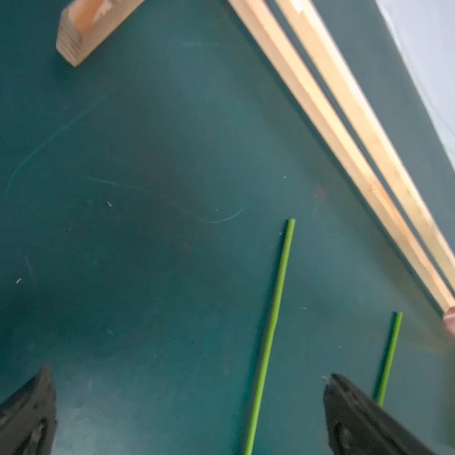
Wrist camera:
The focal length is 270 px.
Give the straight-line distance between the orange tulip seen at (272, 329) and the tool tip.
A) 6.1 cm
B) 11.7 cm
B
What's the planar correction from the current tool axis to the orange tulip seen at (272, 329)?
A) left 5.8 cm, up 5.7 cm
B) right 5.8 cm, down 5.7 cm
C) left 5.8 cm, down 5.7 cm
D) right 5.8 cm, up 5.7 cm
B
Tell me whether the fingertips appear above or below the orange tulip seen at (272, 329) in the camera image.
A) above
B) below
B
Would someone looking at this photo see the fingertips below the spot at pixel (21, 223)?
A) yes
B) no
A
